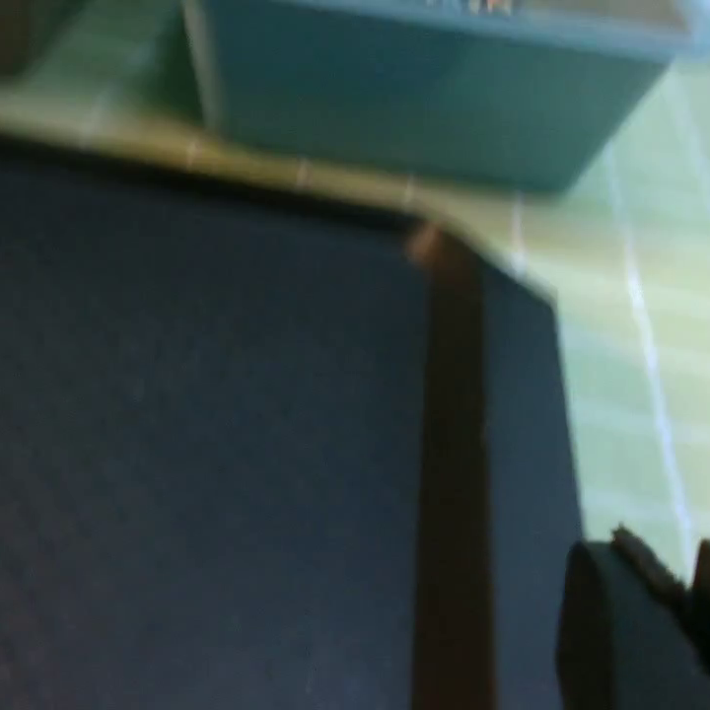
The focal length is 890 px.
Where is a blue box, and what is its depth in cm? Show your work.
Pixel: (432, 109)
Endpoints: (201, 97), (642, 97)
Apparent size = 642 - 201 = 441 px
Physical size ~ 17.7 cm
Depth = focal length * physical size / apparent size = 890 * 17.7 / 441 = 35.7 cm
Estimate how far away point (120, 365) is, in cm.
29.8
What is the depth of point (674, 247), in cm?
41.0
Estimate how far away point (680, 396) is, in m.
0.333
